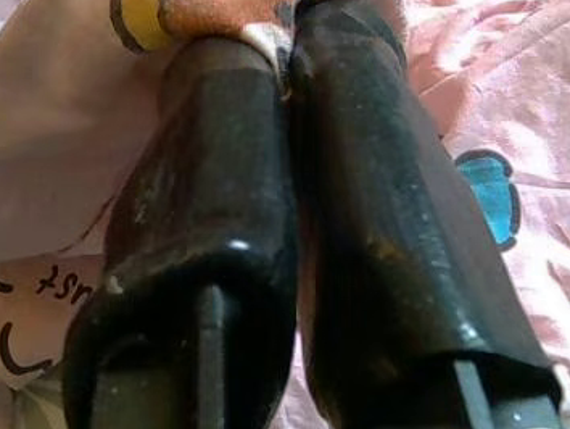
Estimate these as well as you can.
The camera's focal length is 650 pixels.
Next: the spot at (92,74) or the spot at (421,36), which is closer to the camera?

The spot at (92,74) is closer to the camera.

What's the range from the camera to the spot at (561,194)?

Its depth is about 0.286 metres.

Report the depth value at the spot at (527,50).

The spot at (527,50) sits about 0.302 metres away.

